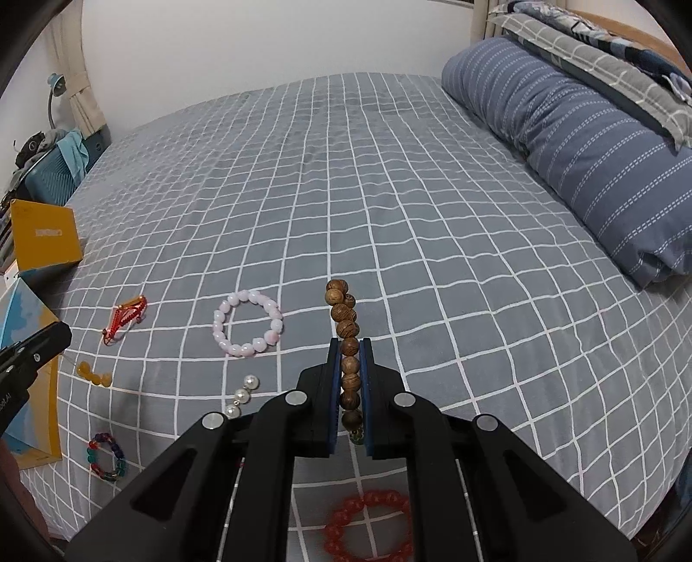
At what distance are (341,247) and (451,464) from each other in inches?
10.01

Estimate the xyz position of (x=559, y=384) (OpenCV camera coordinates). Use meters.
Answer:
(0.182, 0.091, 0.169)

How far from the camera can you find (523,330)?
8.02 inches

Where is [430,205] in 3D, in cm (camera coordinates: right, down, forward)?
(10.6, -10.2, 33.7)

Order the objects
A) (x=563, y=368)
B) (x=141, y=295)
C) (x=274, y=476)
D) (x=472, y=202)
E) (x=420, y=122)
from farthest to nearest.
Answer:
1. (x=420, y=122)
2. (x=472, y=202)
3. (x=141, y=295)
4. (x=563, y=368)
5. (x=274, y=476)

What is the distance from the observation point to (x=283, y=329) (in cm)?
22.2

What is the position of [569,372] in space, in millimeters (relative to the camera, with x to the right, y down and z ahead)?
(200, 84, 173)

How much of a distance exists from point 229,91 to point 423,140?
0.81 m

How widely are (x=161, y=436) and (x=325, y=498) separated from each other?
145 millimetres

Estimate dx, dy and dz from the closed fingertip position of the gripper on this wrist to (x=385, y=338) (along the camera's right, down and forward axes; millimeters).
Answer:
(26, 10, 85)

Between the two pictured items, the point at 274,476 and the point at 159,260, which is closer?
the point at 274,476

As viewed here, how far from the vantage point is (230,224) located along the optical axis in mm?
335

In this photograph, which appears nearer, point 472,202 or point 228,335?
point 228,335

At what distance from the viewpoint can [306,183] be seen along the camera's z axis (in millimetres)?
398

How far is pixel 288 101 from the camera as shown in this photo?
66.4 cm

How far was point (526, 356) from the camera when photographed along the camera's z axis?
0.19 metres

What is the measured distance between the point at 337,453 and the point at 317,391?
0.381 ft

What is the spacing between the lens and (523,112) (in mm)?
376

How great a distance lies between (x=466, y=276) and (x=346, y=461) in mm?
199

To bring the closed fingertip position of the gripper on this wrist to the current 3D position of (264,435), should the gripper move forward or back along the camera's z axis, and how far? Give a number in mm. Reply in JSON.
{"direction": "back", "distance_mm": 74}

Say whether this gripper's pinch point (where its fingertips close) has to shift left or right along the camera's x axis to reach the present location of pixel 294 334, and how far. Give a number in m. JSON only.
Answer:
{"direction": "left", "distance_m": 0.049}

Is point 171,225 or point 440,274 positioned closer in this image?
point 440,274

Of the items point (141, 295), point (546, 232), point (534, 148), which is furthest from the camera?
point (534, 148)

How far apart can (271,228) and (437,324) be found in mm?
226

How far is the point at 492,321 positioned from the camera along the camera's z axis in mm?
214

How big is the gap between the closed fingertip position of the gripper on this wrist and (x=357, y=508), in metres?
0.12

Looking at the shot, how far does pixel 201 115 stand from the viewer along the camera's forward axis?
0.68m
